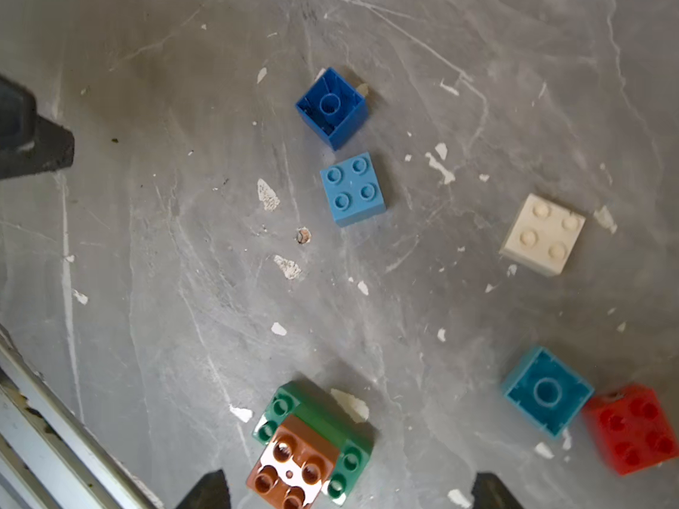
Quick check: width of the light blue brick at (350,183)? Roughly is fine. Tell me briefly.
It's about 3 cm across.
How far does the camera sit from the white brick at (545,230)? Roughly is fine. Tell me briefly.
Roughly 22 cm from the viewpoint.
I want to know how far the white brick at (545,230) is from the light blue brick at (350,183). Roughly is fine. Tell me briefly.
I'd say 11 cm.
